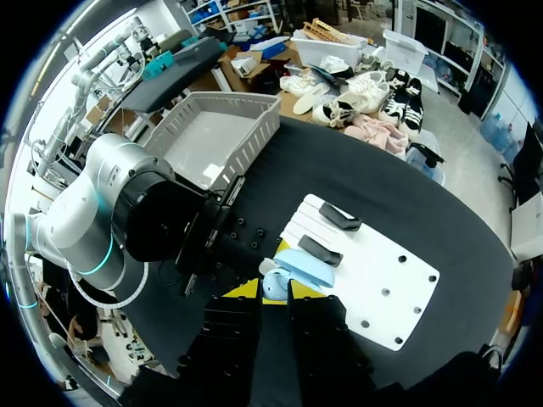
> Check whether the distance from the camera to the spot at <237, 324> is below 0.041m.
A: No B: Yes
A
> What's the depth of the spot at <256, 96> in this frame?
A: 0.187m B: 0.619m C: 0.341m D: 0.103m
C
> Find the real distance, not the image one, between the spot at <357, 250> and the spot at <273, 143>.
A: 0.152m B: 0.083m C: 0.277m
C
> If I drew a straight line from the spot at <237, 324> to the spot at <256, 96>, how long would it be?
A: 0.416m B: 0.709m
A
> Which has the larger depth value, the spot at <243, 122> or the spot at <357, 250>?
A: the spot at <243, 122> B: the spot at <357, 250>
A
